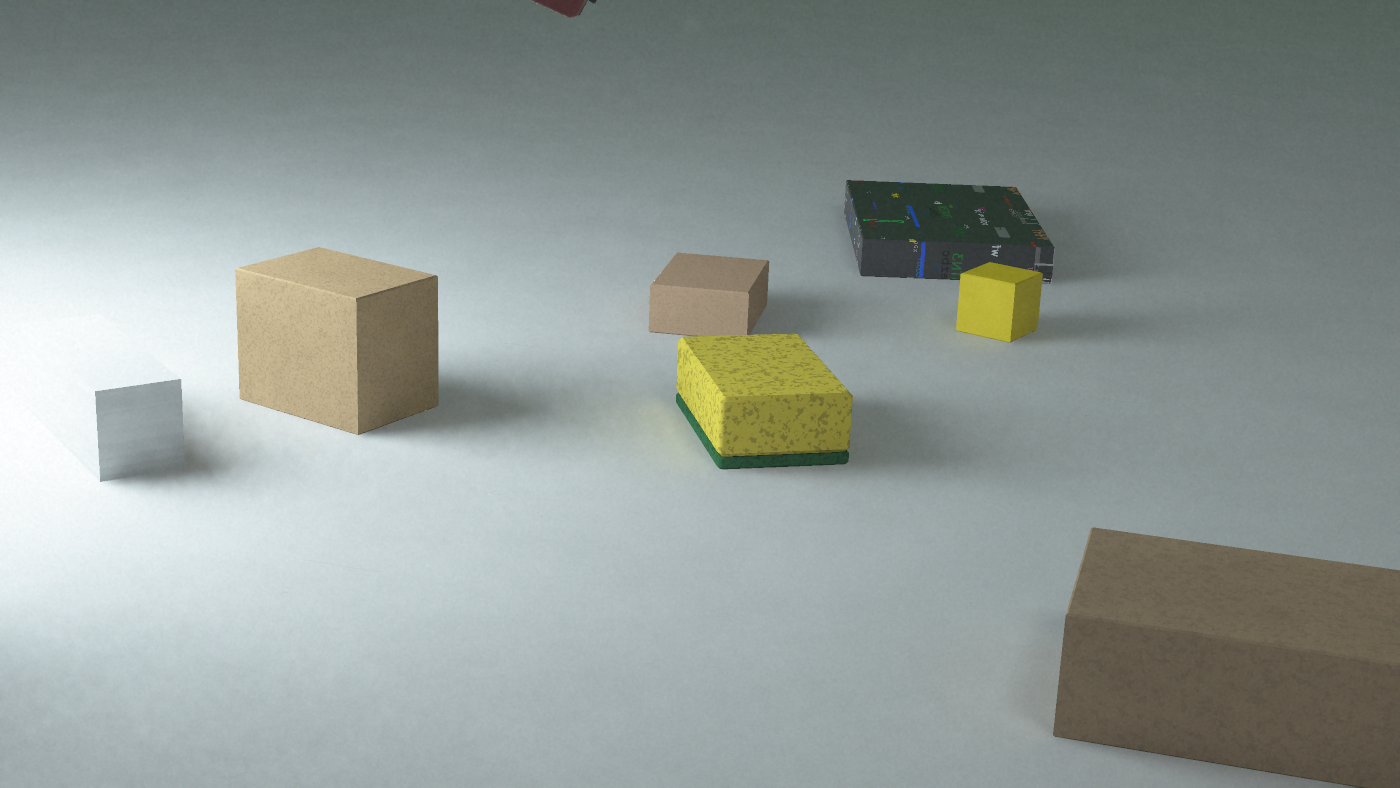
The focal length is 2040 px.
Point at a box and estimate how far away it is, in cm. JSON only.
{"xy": [337, 338], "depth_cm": 96.4}
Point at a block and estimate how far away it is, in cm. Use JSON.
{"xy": [999, 302], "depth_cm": 115.7}
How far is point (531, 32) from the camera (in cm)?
218.0
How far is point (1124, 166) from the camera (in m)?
1.639
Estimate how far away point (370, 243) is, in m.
1.314
